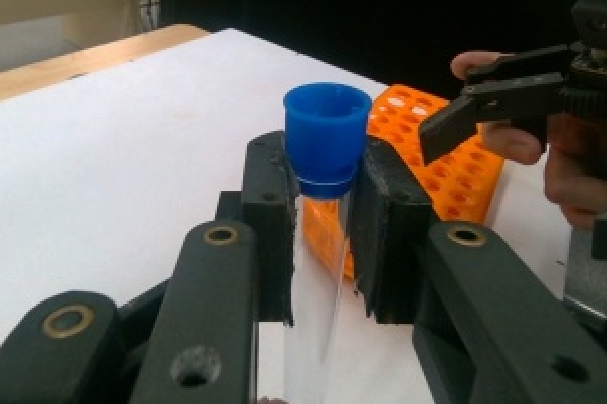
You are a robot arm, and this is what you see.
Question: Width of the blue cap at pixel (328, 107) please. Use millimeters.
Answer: 17 millimeters

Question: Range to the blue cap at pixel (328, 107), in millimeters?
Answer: I'd estimate 98 millimeters.

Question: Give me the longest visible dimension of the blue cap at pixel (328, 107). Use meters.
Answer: Best guess, 0.025 meters.

